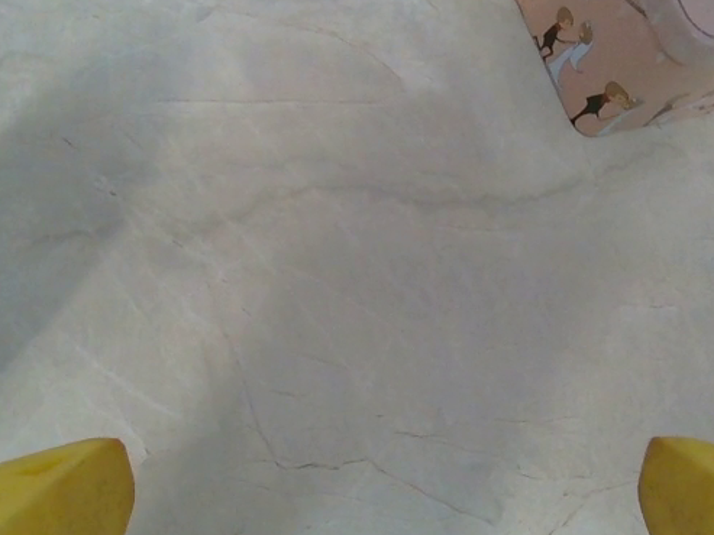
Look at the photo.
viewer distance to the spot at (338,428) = 229 mm
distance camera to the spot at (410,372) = 243 mm
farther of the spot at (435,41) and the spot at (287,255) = the spot at (435,41)
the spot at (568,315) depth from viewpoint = 273 mm
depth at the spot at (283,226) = 247 mm
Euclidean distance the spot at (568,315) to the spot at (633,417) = 57 mm
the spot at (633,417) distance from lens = 267 mm
